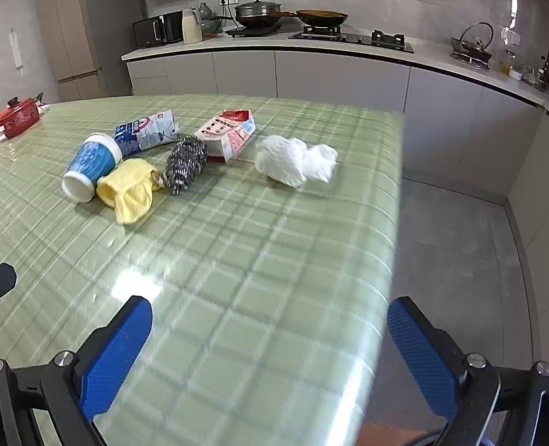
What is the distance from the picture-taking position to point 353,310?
0.690ft

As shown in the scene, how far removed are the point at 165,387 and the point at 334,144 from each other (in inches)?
14.02

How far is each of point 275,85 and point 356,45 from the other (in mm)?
544

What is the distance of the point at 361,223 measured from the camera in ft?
0.91

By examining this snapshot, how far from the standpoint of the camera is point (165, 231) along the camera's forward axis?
11.01 inches

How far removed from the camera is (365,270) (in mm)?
237

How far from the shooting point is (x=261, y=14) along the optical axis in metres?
1.45

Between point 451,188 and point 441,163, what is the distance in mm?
202

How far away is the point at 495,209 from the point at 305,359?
1.93 meters

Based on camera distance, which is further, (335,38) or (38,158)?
(335,38)

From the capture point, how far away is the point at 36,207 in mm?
329

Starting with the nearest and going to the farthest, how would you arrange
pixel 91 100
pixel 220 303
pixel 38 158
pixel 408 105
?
pixel 220 303 < pixel 38 158 < pixel 91 100 < pixel 408 105

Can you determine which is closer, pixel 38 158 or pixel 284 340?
pixel 284 340

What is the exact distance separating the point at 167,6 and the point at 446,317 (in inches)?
116.37

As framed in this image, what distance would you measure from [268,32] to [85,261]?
1.81m

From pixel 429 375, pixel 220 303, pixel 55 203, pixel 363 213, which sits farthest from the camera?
pixel 55 203

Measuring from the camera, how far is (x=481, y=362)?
6.3cm

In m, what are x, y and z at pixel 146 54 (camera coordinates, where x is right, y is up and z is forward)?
(-0.937, 1.233, 1.654)

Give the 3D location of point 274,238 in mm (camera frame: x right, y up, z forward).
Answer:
(0, -14, 267)

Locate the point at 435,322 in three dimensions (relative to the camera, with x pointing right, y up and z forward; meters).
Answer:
(0.687, -0.426, 1.014)

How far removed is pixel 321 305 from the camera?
214 millimetres

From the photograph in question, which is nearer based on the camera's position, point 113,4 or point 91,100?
point 91,100

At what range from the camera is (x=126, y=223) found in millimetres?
287
